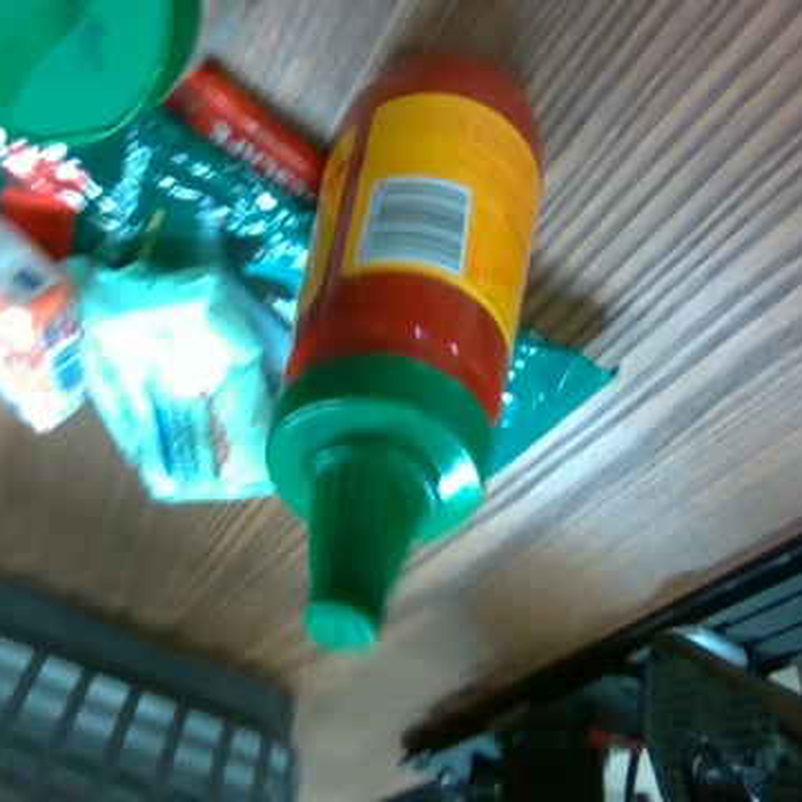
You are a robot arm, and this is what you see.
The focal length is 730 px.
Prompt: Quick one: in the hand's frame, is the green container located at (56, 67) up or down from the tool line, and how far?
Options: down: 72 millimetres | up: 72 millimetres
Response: up: 72 millimetres

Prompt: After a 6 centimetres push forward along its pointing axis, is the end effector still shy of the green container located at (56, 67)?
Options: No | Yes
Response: Yes

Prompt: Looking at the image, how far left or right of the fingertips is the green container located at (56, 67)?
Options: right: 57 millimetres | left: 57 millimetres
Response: left: 57 millimetres

